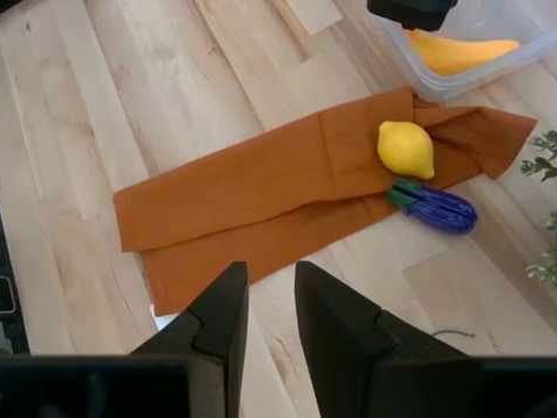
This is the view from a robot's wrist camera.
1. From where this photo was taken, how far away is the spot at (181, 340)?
2.4 in
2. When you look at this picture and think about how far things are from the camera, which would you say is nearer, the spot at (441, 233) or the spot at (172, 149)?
the spot at (441, 233)
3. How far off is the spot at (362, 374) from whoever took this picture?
2.7 in
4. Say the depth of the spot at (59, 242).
15.9 in
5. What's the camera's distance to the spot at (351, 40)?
16.6 in
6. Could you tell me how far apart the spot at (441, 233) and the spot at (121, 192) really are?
12.6 in
